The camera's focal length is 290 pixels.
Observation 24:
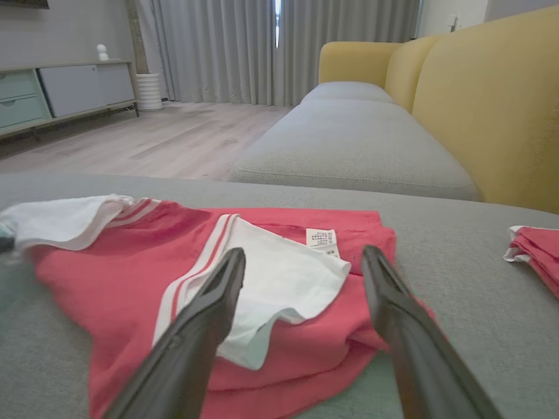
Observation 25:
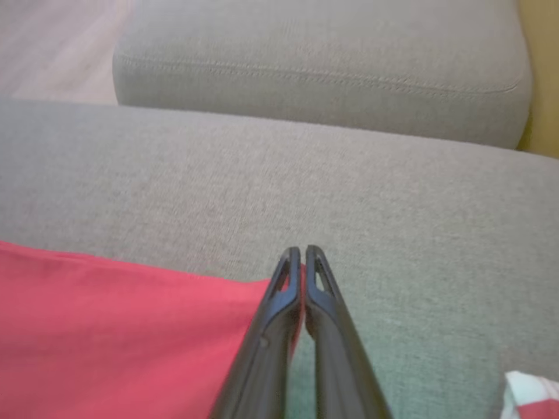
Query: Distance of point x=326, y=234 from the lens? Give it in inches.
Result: 6.7
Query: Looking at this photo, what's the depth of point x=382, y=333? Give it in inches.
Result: 5.3
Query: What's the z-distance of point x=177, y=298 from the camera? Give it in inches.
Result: 5.8
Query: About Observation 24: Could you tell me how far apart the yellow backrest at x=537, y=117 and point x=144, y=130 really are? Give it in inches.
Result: 99.8
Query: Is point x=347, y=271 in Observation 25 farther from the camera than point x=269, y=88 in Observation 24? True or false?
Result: False
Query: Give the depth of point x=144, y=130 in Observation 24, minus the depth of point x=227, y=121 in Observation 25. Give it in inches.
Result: 85.4
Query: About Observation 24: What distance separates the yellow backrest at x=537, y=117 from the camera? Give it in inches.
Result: 18.2
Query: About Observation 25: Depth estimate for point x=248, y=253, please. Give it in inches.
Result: 6.5
